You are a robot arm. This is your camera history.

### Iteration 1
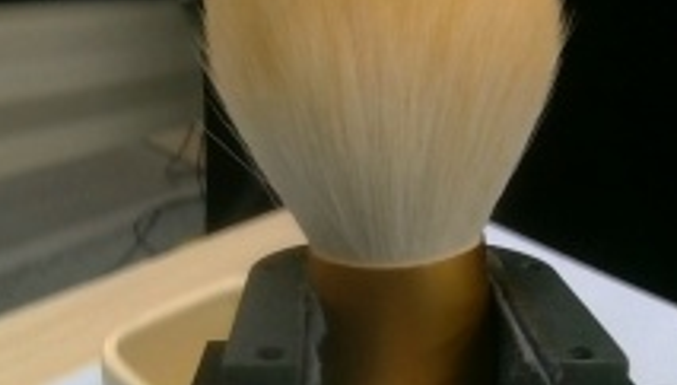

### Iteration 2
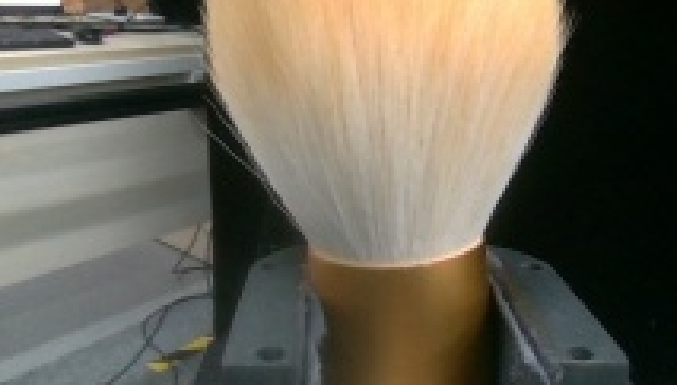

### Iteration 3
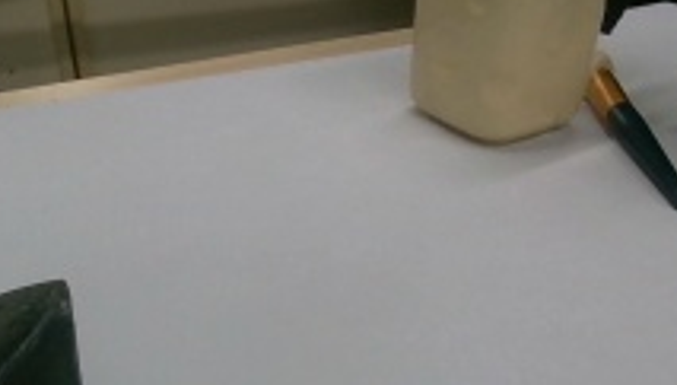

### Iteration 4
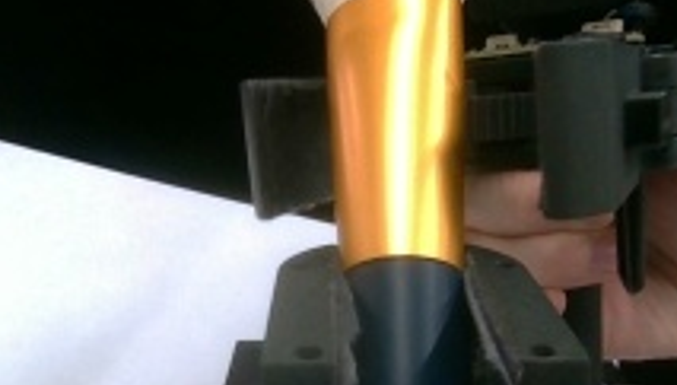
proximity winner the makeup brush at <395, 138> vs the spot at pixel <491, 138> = the makeup brush at <395, 138>
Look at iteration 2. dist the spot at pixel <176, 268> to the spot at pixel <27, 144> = 3ft
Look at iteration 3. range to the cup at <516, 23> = 1ft
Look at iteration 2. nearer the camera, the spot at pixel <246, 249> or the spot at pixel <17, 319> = the spot at pixel <246, 249>
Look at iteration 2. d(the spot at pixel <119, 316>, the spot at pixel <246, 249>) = 2ft
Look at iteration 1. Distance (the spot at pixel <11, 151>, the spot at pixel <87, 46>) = 1ft
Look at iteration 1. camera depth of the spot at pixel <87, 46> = 5ft
